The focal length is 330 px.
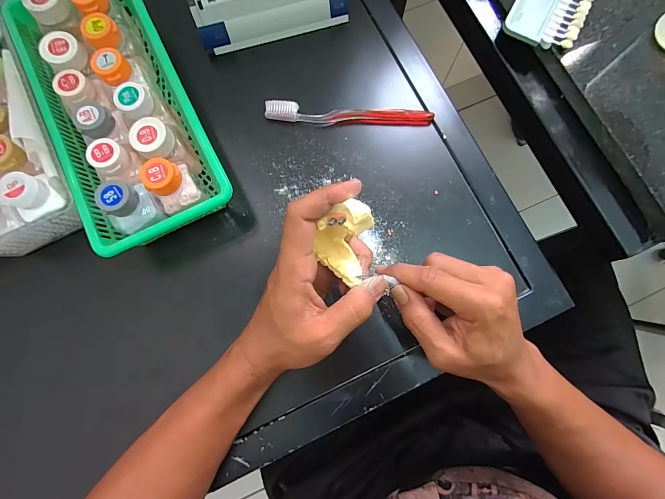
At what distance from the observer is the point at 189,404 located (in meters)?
0.269

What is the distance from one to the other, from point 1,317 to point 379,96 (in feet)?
1.668

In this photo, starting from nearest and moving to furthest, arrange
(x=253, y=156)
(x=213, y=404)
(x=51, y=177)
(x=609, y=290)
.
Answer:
1. (x=213, y=404)
2. (x=51, y=177)
3. (x=253, y=156)
4. (x=609, y=290)

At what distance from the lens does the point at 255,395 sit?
281 millimetres

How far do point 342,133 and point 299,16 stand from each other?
0.150m

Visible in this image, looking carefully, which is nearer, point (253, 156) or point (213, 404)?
point (213, 404)

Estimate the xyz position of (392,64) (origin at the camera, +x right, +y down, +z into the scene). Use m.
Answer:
(0.073, -0.225, 0.402)

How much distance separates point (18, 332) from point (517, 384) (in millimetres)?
530

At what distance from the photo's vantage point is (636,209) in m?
0.313

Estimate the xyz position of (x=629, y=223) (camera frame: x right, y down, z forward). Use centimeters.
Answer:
(28.9, -2.6, 32.3)

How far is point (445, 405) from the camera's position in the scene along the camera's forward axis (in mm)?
446

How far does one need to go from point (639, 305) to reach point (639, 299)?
25 millimetres

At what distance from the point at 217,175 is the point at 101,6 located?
216mm

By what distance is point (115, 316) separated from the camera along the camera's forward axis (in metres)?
0.417

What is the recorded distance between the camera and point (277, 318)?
253 millimetres

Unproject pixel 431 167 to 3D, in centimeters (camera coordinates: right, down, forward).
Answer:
(11.1, -9.3, 37.5)

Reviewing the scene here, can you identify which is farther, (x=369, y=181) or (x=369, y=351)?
(x=369, y=181)

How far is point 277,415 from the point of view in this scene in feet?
1.073

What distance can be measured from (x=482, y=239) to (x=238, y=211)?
27.0cm

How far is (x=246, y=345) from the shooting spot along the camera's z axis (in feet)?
0.892

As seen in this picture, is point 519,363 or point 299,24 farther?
point 299,24

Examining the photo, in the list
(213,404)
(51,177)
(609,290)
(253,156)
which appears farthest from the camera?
(609,290)

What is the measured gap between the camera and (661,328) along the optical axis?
1.028m
